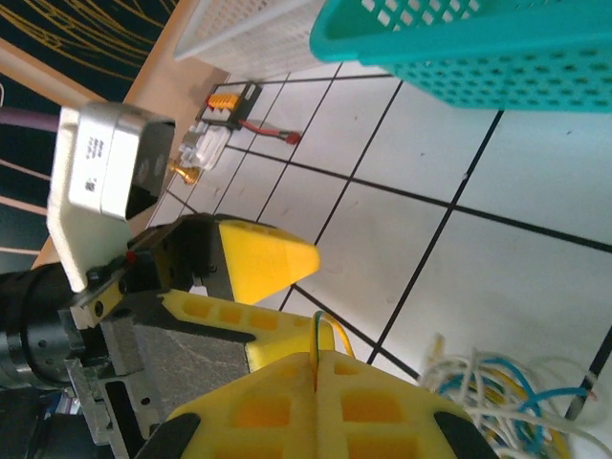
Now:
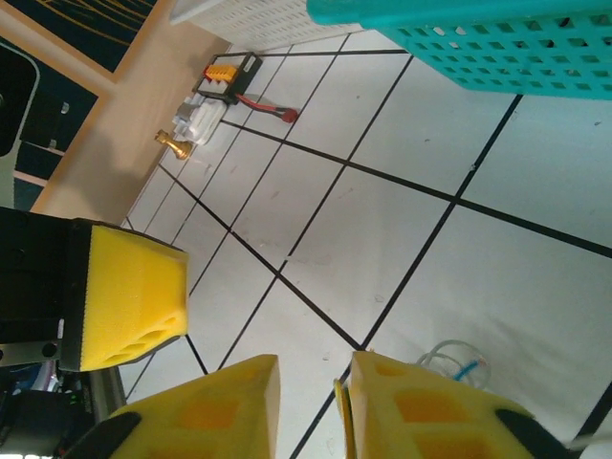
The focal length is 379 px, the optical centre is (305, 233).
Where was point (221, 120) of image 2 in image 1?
[226, 145]
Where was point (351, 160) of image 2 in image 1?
[354, 176]
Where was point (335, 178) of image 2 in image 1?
[340, 193]
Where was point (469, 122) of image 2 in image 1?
[458, 137]
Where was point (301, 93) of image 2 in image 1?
[302, 116]
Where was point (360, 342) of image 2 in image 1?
[375, 341]
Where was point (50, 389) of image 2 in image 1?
[73, 412]
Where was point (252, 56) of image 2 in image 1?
[252, 85]
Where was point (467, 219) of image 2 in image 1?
[463, 222]
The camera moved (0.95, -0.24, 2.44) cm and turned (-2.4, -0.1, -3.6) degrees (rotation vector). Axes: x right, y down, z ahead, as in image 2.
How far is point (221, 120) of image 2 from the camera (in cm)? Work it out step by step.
Match in image 1: (226, 145)
Lens distortion: small
With the camera's turn undone = (226, 145) rotated by (2.4, 0.1, 3.6) degrees = (232, 123)
Parallax in x = 232 - 221 = 11 px
Pixels from centre = 232 - 305 = -73 px
Depth = (focal length * move right - pixels from centre * move ahead) / parallax = (379 * 0.95 - (-73) * 2.44) / 11 = (360.05 - (-178.12)) / 11 = 538.17 / 11 = 48.9 cm
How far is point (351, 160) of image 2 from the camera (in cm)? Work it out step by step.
Match in image 1: (354, 176)
Lens distortion: small
With the camera's turn undone = (354, 176) rotated by (2.4, 0.1, 3.6) degrees = (359, 163)
Parallax in x = 359 - 351 = 8 px, too small to triangulate
Depth: about 28.6 cm
